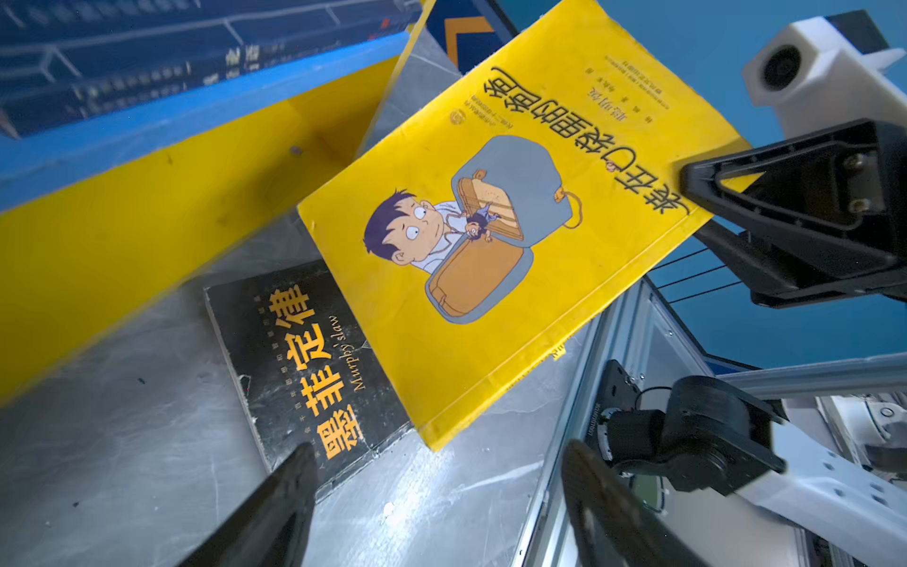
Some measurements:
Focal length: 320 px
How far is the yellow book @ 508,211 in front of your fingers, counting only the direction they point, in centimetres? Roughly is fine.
9 centimetres
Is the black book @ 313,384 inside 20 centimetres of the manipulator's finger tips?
yes
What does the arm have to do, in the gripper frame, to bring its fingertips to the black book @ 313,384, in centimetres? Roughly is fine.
left: 9 centimetres, then down: 8 centimetres, then forward: 11 centimetres
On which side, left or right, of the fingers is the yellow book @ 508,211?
right
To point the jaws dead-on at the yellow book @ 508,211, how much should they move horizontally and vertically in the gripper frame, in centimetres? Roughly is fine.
right: 4 centimetres, then up: 4 centimetres
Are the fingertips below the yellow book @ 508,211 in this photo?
yes
